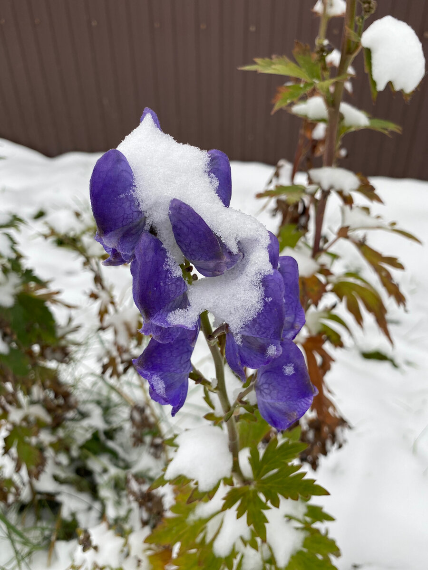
In the real scene, the snow on petal @ x=200, y=194 and the snow mound @ x=322, y=114 are separated by 17.8 cm, point to point.
Based on the photo, the length of the purple aconite flower @ x=229, y=271 is estimated at 8.9 cm.
The distance from the camera to the purple aconite flower @ x=229, y=271 is 17.5 cm.
